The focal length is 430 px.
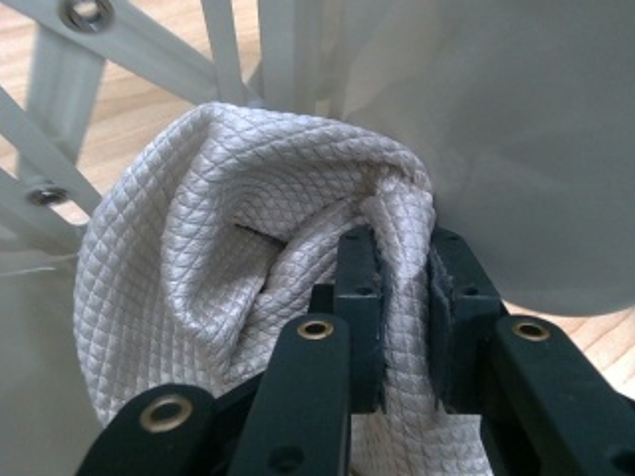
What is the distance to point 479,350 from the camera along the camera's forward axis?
0.074 meters

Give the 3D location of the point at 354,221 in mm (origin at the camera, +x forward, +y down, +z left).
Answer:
(111, -4, -10)

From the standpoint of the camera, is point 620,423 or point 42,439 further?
point 42,439

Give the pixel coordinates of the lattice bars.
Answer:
[44,127]

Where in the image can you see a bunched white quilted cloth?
(211,258)

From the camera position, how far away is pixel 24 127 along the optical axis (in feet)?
0.395

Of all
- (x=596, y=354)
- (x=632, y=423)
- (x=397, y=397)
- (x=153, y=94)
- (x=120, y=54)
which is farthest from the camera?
(x=153, y=94)

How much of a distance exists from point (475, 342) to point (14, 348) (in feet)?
0.528

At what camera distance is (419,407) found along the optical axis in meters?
0.086

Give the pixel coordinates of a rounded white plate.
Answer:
[578, 127]

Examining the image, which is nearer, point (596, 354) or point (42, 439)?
point (42, 439)

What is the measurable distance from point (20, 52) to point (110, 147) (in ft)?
0.209

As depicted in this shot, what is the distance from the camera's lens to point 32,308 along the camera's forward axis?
0.543ft

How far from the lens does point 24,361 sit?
6.28 inches

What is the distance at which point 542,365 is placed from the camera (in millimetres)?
60

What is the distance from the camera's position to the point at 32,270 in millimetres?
169

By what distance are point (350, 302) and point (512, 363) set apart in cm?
2.9

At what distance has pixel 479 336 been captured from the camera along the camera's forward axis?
2.90 inches

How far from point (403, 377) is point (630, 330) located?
151 millimetres

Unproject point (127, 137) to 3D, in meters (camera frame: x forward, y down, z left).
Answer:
(0.191, -0.043, 0.081)
